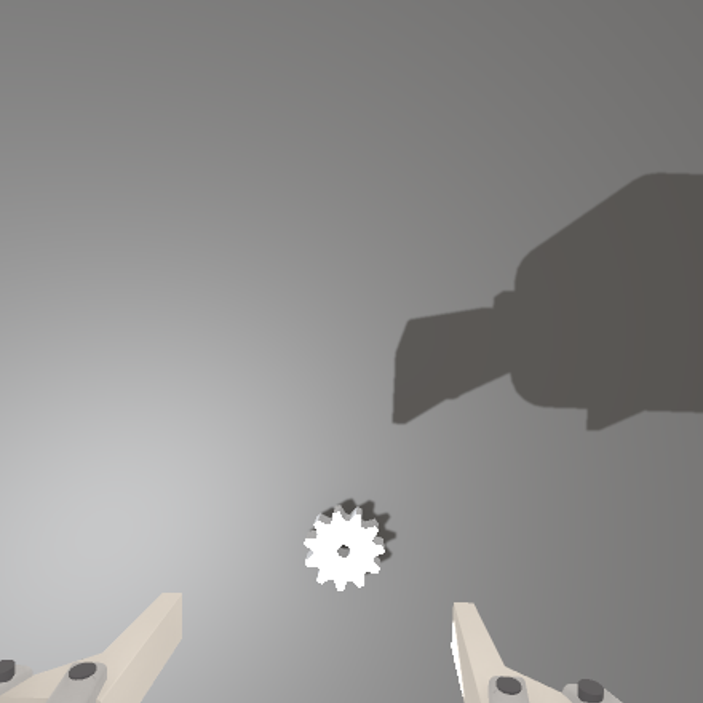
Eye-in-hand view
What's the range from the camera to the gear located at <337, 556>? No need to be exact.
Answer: 23 centimeters
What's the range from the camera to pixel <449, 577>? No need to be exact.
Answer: 24 centimeters
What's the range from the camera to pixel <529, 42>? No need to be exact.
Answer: 23 centimeters
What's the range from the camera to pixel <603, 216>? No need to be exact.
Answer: 23 centimeters
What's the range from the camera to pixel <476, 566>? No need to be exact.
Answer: 24 centimeters
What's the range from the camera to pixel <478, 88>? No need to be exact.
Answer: 23 centimeters
